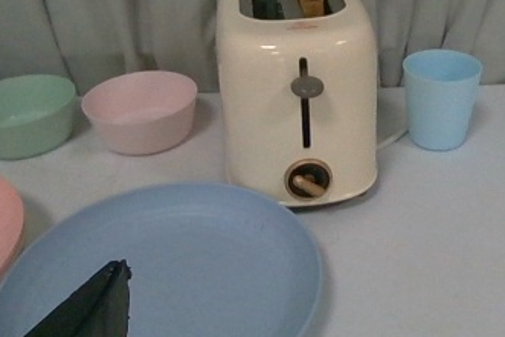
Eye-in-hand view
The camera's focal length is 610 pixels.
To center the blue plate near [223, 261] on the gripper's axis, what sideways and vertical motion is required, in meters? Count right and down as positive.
(-0.072, 0.258)
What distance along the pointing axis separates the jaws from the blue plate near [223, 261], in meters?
0.282
